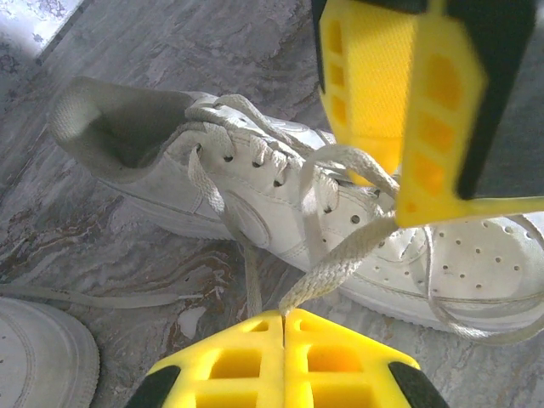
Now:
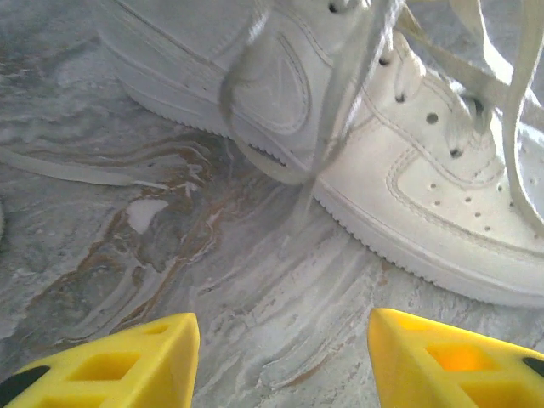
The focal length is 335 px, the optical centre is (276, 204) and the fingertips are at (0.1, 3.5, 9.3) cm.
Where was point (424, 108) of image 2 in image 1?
[347, 213]
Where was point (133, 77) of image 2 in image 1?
[156, 219]
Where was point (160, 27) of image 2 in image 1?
[155, 200]
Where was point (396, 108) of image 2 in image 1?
[327, 217]
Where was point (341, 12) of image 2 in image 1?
[262, 165]
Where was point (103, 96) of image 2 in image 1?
[143, 232]
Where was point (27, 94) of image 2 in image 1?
[94, 246]
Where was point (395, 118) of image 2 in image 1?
[329, 224]
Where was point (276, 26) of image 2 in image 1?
[223, 187]
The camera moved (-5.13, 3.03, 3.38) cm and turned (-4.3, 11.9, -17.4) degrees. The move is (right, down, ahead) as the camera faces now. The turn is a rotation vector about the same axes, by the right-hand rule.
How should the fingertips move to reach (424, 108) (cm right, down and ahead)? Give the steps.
In image 1: (347, 213)
Lens distortion: small
Without the rotation = (347, 213) rotated by (4.3, -11.9, 17.4) degrees = (275, 198)
Parallax in x = 275 - 424 = -149 px
Pixels from centre = 275 - 276 = -1 px
Depth = (focal length * move right - pixels from centre * move ahead) / parallax = (335 * (-5.13) - (-1) * 3.38) / (-149) = (-1718.55 - (-3.38)) / (-149) = -1715.17 / (-149) = 11.5 cm
Right of the camera = (x - centre x) * depth / focal length = (424 - 276) * 11.5 / 335 = 5.1 cm
Down from the camera = (y - centre y) * depth / focal length = (108 - 204) * 11.5 / 335 = -3.3 cm
Offset = (right, down, depth) - fingertips = (5.1, -3.3, 11.5) - (0.1, 3.5, 9.3) = (5.0, -6.8, 2.2) cm
Between the fingers? no
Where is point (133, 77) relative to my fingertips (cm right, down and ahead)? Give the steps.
In image 1: (156, 219)
Lens distortion: small
Without the rotation = (156, 219) rotated by (4.3, -11.9, 17.4) degrees = (75, 143)
Parallax in y = 143 - 77 = 66 px
Pixels from centre = 143 - 204 = -61 px
Depth = (focal length * move down - pixels from centre * move ahead) / parallax = (335 * 3.03 - (-61) * 3.38) / 66 = (1015.05 - (-206.18)) / 66 = 1221.23 / 66 = 18.5 cm
Right of the camera = (x - centre x) * depth / focal length = (133 - 276) * 18.5 / 335 = -7.9 cm
Down from the camera = (y - centre y) * depth / focal length = (77 - 204) * 18.5 / 335 = -7.0 cm
Offset = (right, down, depth) - fingertips = (-7.9, -7.0, 18.5) - (0.1, 3.5, 9.3) = (-8.0, -10.5, 9.2) cm
Between the fingers? no
